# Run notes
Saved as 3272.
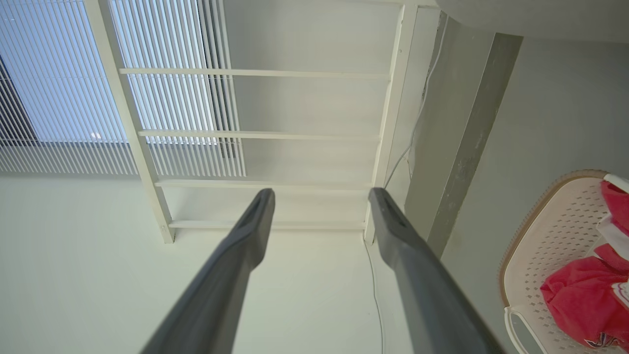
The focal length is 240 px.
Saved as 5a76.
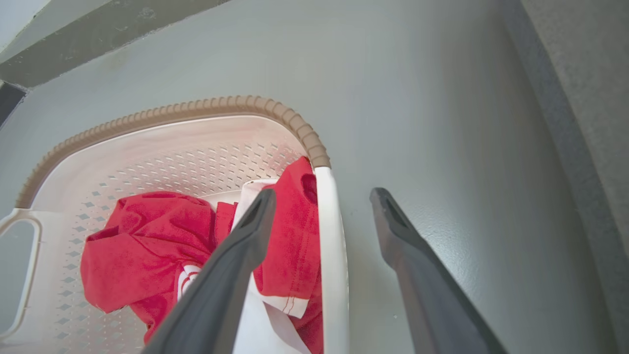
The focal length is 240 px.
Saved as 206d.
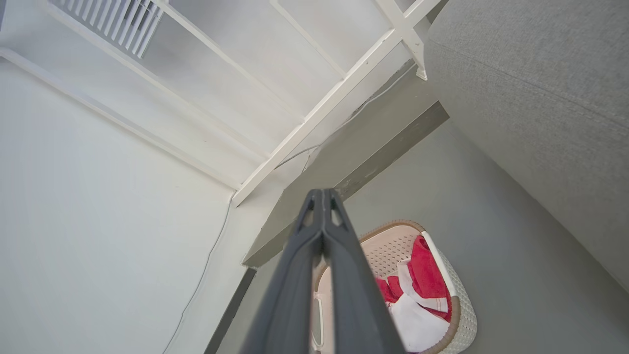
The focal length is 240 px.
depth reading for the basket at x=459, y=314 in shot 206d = 29 cm
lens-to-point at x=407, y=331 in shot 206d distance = 40 cm
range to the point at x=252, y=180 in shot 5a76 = 24 cm
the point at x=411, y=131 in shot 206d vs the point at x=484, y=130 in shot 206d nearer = the point at x=484, y=130 in shot 206d
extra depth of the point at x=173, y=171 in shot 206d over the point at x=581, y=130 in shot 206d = 69 cm
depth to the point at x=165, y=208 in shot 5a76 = 23 cm
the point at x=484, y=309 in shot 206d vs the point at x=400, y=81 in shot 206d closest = the point at x=484, y=309 in shot 206d
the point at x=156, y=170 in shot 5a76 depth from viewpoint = 23 cm
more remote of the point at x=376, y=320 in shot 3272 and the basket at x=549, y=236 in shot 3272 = the point at x=376, y=320 in shot 3272
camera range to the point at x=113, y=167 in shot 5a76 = 22 cm
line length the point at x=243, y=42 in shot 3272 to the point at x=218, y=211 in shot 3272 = 68 cm
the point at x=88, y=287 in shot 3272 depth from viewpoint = 93 cm
